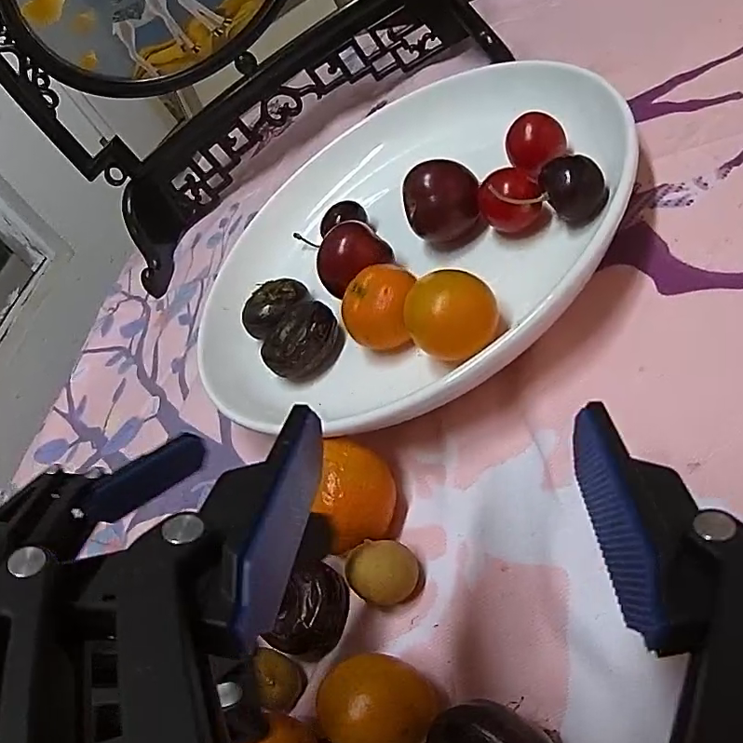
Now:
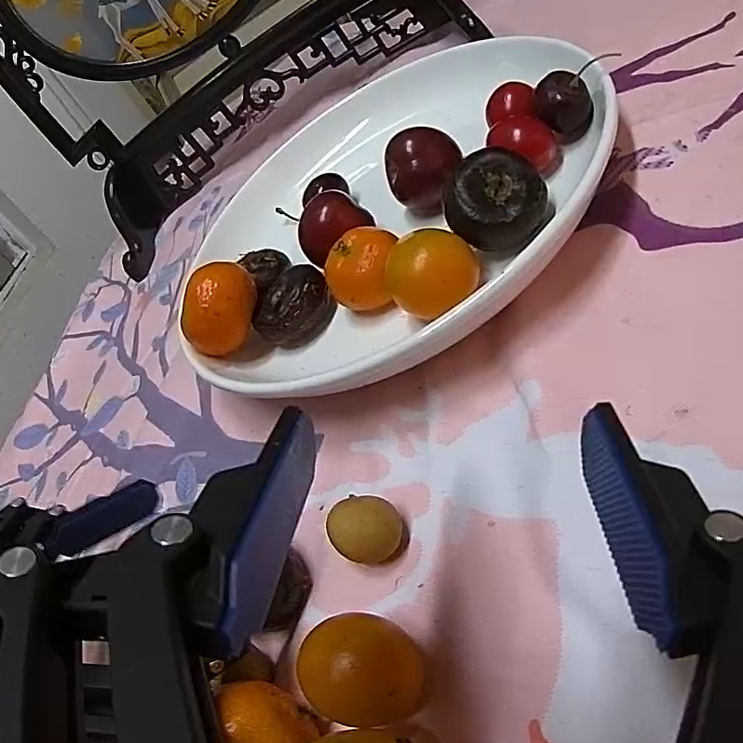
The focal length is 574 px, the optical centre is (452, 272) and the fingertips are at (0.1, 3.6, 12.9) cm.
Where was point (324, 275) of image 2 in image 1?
[337, 314]
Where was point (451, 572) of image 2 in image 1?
[464, 613]
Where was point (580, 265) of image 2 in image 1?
[598, 309]
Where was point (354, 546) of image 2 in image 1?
[371, 588]
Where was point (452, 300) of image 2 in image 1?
[471, 344]
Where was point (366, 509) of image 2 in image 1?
[383, 553]
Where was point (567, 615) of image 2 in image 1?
[574, 661]
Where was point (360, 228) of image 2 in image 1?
[377, 266]
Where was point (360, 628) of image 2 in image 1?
[376, 668]
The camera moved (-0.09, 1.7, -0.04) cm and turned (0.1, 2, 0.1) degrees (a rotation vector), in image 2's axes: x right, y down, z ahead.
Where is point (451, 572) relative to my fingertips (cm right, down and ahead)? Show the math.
Same point in image 1: (464, 613)
Lens distortion: too large to triangulate
Depth ≈ 16.3 cm
Right of the camera ≈ 0.0 cm
Down from the camera ≈ 9.4 cm
From the fingertips = (right, down, depth) − fingertips = (0.0, 9.4, 16.3) − (0.1, 3.6, 12.9) = (-0.1, 5.8, 3.4) cm
Between the fingers? no
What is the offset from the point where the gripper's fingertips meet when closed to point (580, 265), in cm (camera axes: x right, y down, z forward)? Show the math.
Same point in image 1: (598, 309)
Lens distortion: small
Corrected for the turn = (598, 309) rotated by (-0.1, -2, -0.1) degrees = (577, 309)
Shift in y = 309 − 265 = 44 px
Pixels from centre = 309 − 272 = 37 px
Depth = (focal length × move down − pixels from centre × move ahead) / shift = (574 × 1.7 − 37 × (-0.04)) / 44 = (975.8 − (-1.48)) / 44 = 977.28 / 44 = 22.2 cm
Right of the camera = (x − centre x) × depth / focal length = (580 − 452) × 22.2 / 574 = 5.0 cm
Down from the camera = (y − centre y) × depth / focal length = (265 − 272) × 22.2 / 574 = -0.3 cm
From the fingertips = (right, down, depth) − fingertips = (5.0, -0.3, 22.2) − (0.1, 3.6, 12.9) = (4.9, -3.9, 9.3) cm
Between the fingers? no
